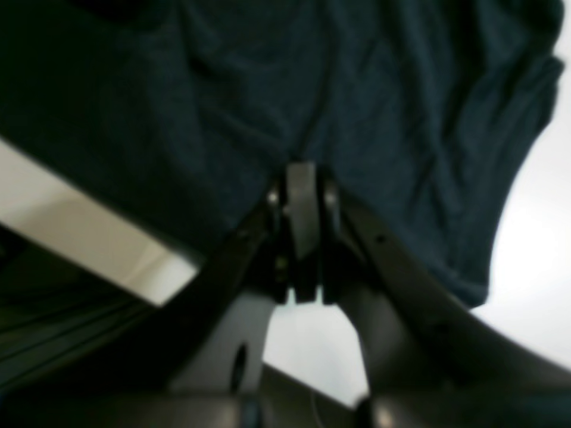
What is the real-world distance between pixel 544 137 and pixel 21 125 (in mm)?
289

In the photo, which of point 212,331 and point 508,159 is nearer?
point 212,331

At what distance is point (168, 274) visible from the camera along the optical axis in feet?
0.544

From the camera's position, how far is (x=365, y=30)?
0.613 feet

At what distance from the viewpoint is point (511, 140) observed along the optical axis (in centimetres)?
18.7

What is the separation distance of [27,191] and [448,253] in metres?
0.218

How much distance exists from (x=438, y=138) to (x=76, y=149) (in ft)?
0.632

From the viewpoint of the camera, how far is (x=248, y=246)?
3.23 inches

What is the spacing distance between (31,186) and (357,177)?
0.161m

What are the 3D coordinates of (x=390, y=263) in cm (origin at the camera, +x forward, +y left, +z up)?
(7.2, -2.4, -1.1)

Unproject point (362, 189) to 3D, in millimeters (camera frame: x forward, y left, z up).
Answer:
(176, -42, 13)

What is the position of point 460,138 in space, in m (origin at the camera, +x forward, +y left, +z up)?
(0.185, -0.104, 0.045)

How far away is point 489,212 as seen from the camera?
0.598 ft

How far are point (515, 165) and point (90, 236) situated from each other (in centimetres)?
23.7

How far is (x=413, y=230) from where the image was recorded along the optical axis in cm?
17.7

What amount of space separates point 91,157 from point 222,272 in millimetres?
132

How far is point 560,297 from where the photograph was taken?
0.593ft

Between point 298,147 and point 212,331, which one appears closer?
point 212,331

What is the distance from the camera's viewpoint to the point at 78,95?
0.562ft

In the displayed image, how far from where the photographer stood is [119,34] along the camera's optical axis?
0.574 feet

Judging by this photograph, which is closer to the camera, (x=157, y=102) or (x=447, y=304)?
(x=447, y=304)
